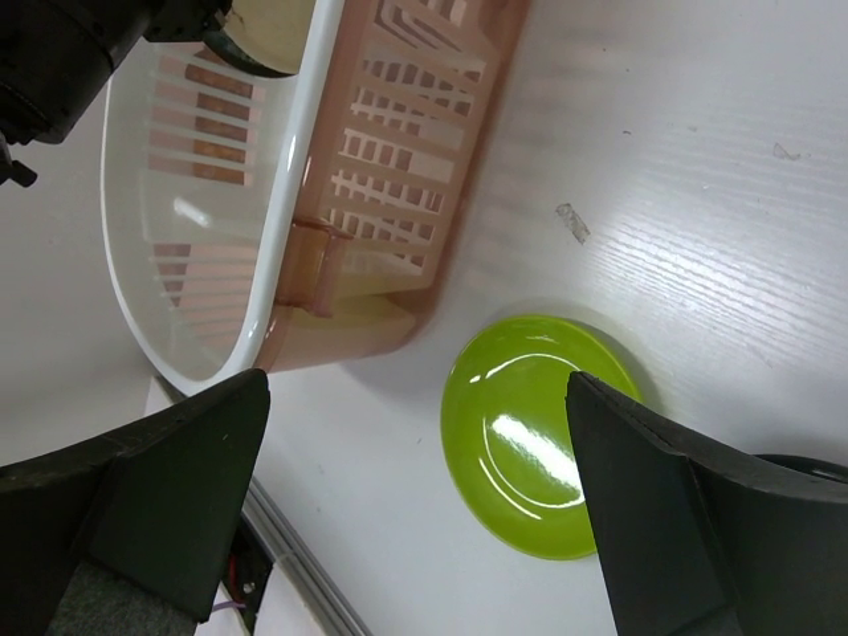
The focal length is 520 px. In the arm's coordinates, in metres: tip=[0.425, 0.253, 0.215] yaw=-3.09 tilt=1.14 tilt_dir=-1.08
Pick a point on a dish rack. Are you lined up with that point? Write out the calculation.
Dish rack: at (284, 212)
Spot straight below the gripper: (661, 371)
Gap right in the image ≈ -0.116 m
Gap up in the image ≈ 0.077 m
Image right, in the arm's axes = (cos(yaw), sin(yaw)) = (cos(-3.09), sin(-3.09)) = (-0.999, -0.052)
Image up, in the arm's axes = (-sin(yaw), cos(yaw)) = (0.052, -0.999)
Move = gap right × image right + gap up × image up = -0.116 × (-0.999, -0.052) + 0.077 × (0.052, -0.999) = (0.120, -0.071) m
Target = tip + move = (0.425, 0.253) + (0.120, -0.071) = (0.545, 0.182) m
Distance to move = √(0.120² + (-0.071)²) = 0.139 m
Lined up (within 0.02 m)? 0.139 ≥ 0.02, so no
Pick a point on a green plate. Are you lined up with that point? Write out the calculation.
Green plate: at (505, 423)
Spot straight below the gripper: (661, 371)
Gap right in the image ≈ -0.101 m
Gap up in the image ≈ -0.036 m
Image right, in the arm's axes = (cos(yaw), sin(yaw)) = (cos(-3.09), sin(-3.09)) = (-0.999, -0.052)
Image up, in the arm's axes = (-sin(yaw), cos(yaw)) = (0.052, -0.999)
Move = gap right × image right + gap up × image up = -0.101 × (-0.999, -0.052) + (-0.036) × (0.052, -0.999) = (0.099, 0.041) m
Target = tip + move = (0.425, 0.253) + (0.099, 0.041) = (0.524, 0.294) m
Distance to move = √(0.099² + 0.041²) = 0.107 m
Lined up (within 0.02 m)? 0.107 ≥ 0.02, so no
